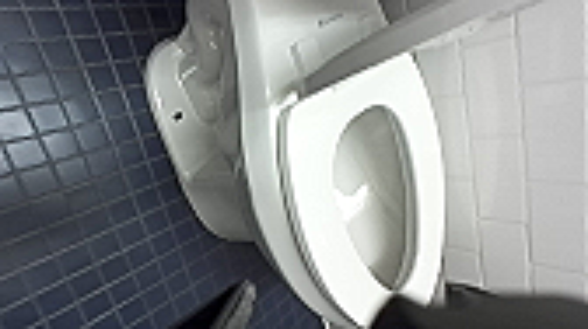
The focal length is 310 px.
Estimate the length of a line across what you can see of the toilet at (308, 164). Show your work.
True size ≈ 52.3 cm
Edge pixels: (173, 164), (439, 164)
Size in the image = 439 - 173 = 266 px
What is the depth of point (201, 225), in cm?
73.7
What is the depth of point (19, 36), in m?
0.524
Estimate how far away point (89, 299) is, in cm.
59.2
